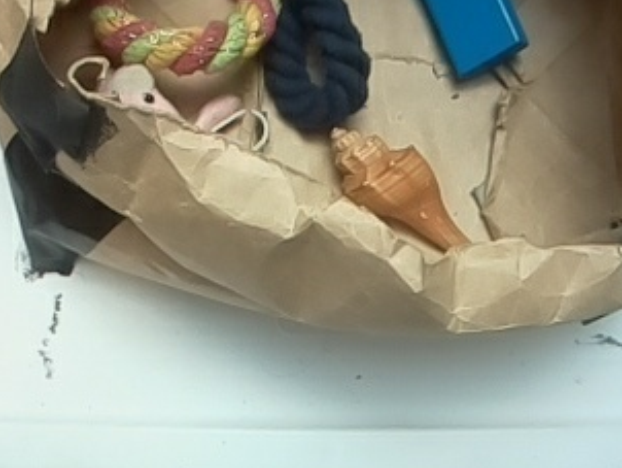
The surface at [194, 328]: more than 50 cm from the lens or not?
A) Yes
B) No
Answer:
B) No
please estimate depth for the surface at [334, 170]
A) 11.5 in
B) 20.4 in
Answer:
A) 11.5 in
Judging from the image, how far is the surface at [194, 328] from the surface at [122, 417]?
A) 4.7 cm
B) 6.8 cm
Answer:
A) 4.7 cm
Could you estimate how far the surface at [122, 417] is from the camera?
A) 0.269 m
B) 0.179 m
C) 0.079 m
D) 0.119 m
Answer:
A) 0.269 m
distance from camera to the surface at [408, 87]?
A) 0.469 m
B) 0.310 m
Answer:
B) 0.310 m
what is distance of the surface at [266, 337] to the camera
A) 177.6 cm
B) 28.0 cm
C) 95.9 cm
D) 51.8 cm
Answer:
B) 28.0 cm
